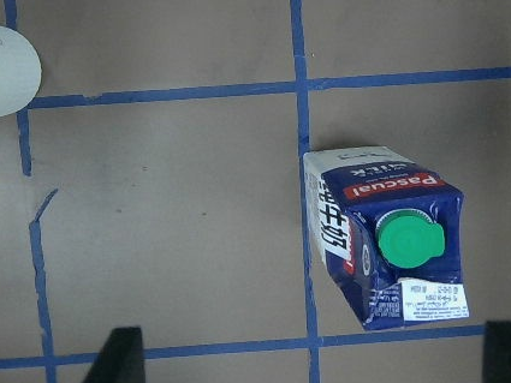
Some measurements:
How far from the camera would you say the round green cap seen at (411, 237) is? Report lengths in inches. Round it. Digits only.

12

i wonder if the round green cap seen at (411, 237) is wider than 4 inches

No.

